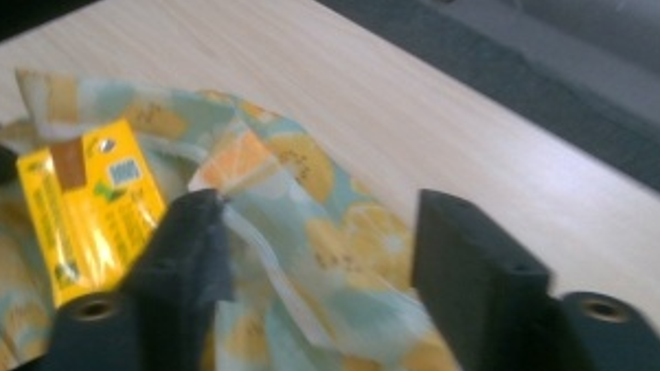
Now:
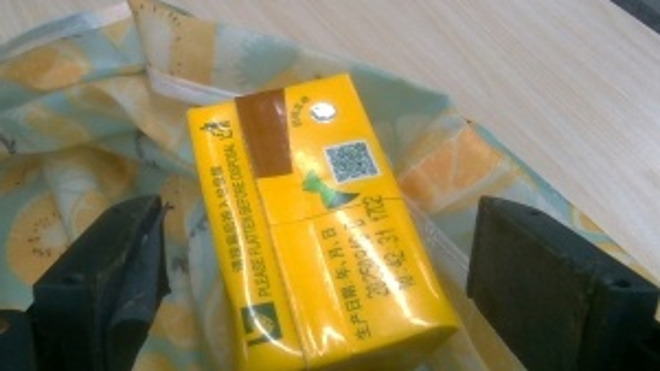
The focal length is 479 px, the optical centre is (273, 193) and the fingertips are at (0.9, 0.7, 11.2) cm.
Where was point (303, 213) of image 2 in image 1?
[92, 208]
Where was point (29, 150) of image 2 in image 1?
out of view
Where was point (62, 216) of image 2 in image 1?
out of view
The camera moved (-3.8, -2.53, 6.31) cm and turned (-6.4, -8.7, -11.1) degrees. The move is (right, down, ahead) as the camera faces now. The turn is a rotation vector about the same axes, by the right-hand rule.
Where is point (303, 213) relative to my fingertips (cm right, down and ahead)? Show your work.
In image 1: (92, 208)
Lens distortion: small
With the camera's turn undone = (92, 208) rotated by (6.4, 8.7, 11.1) degrees = (175, 128)
Disparity in x = 175 - 303 = -128 px
Pixels from centre = 175 - 273 = -98 px
Depth = (focal length × move right - pixels from centre × move ahead) / disparity = (479 × (-3.8) - (-98) × 6.31) / (-128) = (-1820.2 - (-618.38)) / (-128) = -1201.82 / (-128) = 9.4 cm
Right of the camera = (x - centre x) × depth / focal length = (303 - 273) × 9.4 / 479 = 0.6 cm
Down from the camera = (y - centre y) × depth / focal length = (213 - 193) × 9.4 / 479 = 0.4 cm
Offset = (right, down, depth) - fingertips = (0.6, 0.4, 9.4) - (0.9, 0.7, 11.2) = (-0.3, -0.3, -1.8) cm
Would closing now pinch that exact spot? yes
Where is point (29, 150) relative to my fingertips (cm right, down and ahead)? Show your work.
In image 1: out of view, so can't triangulate
Depth ≈ 20.6 cm
Right of the camera = (x - centre x) × depth / focal length = (29 - 273) × 20.6 / 479 = -10.5 cm
Down from the camera = (y - centre y) × depth / focal length = (150 - 193) × 20.6 / 479 = -1.8 cm
Offset = (right, down, depth) - fingertips = (-10.5, -1.8, 20.6) - (0.9, 0.7, 11.2) = (-11.4, -2.5, 9.4) cm
Would closing now pinch that exact spot? no
